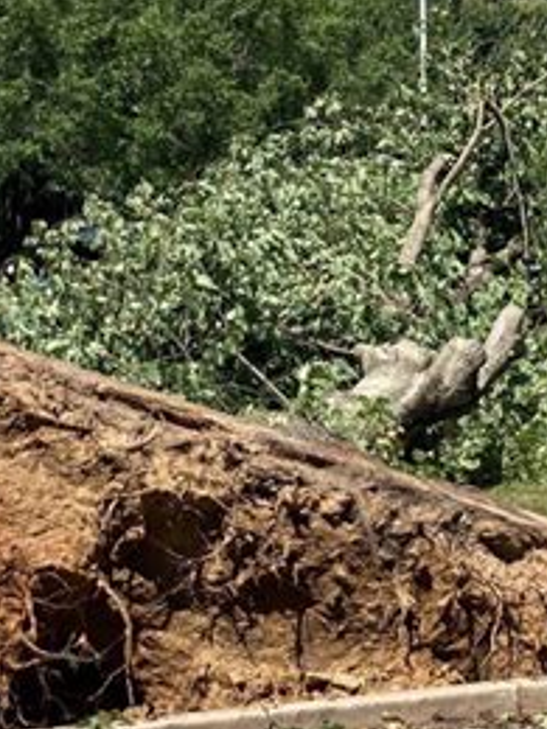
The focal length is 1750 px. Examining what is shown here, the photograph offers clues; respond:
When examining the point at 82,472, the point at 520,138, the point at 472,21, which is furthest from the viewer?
the point at 472,21

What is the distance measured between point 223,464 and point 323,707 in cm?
104

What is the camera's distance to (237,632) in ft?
23.0

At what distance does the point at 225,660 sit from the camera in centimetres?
696

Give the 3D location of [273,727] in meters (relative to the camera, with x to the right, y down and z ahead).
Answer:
(0.00, 1.34, 6.57)

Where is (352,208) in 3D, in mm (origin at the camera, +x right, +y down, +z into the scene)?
(688, -1367, 15346)

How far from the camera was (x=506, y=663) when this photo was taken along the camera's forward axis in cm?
720

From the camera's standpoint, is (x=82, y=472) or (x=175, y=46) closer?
(x=82, y=472)

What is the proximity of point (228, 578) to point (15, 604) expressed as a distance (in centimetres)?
86

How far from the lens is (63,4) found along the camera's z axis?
28.8 m

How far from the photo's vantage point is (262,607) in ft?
23.1

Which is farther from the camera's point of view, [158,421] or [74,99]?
[74,99]

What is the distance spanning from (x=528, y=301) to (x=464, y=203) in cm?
135

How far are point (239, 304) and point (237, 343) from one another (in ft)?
1.09

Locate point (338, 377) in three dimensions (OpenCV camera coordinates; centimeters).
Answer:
(49, 9, 1335)

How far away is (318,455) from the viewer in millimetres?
7371

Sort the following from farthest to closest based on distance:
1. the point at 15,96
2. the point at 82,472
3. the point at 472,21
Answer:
the point at 472,21
the point at 15,96
the point at 82,472

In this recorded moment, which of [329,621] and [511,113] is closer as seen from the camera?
[329,621]

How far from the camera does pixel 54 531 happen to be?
6.77 meters

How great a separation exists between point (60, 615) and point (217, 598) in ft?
2.07

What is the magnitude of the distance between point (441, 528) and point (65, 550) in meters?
1.58

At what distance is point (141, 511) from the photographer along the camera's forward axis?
6868 millimetres

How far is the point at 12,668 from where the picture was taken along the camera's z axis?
21.8ft
